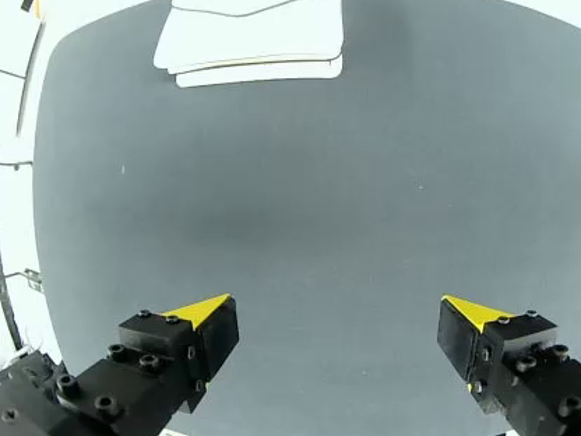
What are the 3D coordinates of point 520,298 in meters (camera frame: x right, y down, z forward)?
(0.291, 0.112, 0.288)

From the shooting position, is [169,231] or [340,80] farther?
[169,231]

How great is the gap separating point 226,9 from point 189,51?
5.8 centimetres

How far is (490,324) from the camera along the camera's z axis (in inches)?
2.72

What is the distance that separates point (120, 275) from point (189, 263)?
0.415 feet

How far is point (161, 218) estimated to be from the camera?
350 millimetres

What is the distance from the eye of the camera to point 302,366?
0.34m

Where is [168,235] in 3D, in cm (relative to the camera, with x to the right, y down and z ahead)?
(-15.4, 2.3, 35.0)

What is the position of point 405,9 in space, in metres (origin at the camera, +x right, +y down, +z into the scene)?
(0.132, -0.256, 0.275)

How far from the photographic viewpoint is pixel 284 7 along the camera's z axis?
237mm

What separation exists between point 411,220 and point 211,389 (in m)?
0.36

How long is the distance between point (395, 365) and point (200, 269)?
0.884ft

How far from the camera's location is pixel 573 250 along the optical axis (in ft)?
0.88

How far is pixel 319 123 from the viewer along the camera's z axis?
1.009ft

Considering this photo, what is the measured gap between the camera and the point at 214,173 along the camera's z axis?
0.33 m

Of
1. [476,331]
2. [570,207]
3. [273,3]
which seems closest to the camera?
[476,331]

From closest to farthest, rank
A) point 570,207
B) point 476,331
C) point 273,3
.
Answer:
1. point 476,331
2. point 273,3
3. point 570,207

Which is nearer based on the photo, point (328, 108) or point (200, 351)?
point (200, 351)

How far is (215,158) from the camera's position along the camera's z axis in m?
0.33

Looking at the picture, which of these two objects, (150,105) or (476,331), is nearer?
(476,331)

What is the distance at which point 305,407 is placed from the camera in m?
0.35

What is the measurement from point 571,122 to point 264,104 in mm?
416

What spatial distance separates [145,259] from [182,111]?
0.20 m
